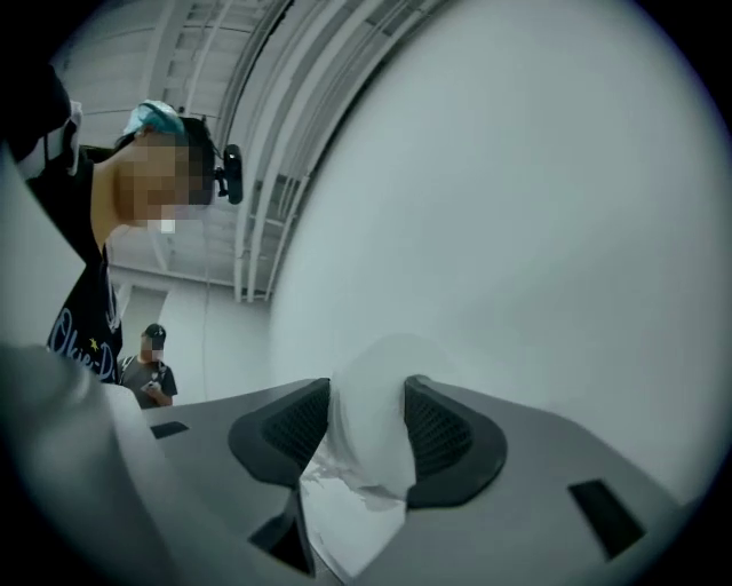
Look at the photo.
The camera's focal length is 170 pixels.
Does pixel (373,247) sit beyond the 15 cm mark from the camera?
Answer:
Yes.
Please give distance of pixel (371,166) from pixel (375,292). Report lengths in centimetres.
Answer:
About 37.6 cm.
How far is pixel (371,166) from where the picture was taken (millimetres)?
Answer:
Maybe 432 mm.
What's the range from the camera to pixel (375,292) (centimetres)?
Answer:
Roughly 32.7 cm from the viewpoint.
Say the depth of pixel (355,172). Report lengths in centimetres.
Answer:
Estimated at 52.4 cm.
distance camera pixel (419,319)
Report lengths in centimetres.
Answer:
Pixel (419,319) sits about 23.5 cm away.
